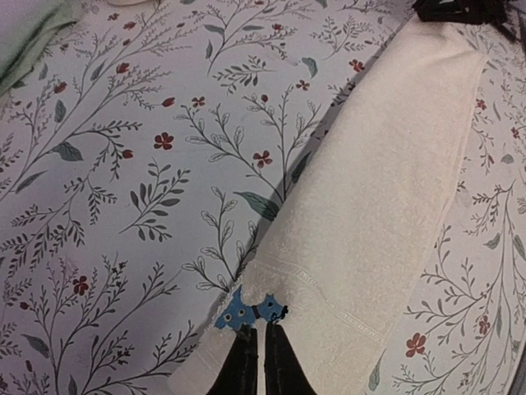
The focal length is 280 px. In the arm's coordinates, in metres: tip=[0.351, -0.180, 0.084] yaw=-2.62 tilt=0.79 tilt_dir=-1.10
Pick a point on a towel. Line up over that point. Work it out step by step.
Towel: pixel (343, 251)
Spot straight below the gripper: (254, 316)
Gap right in the image ≈ 0.062 m
Gap up in the image ≈ 0.043 m
Image right, in the arm's axes = (cos(yaw), sin(yaw)) = (cos(-2.62), sin(-2.62)) = (-0.867, -0.498)
Image up, in the arm's axes = (-sin(yaw), cos(yaw)) = (0.498, -0.867)
Move = gap right × image right + gap up × image up = 0.062 × (-0.867, -0.498) + 0.043 × (0.498, -0.867) = (-0.032, -0.068) m
New position = tip + move = (0.351, -0.180) + (-0.032, -0.068) = (0.319, -0.248) m
Length of the move = √((-0.032)² + (-0.068)²) = 0.075 m
Lined up already (within 0.02 m)? 0.075 ≥ 0.02, so no
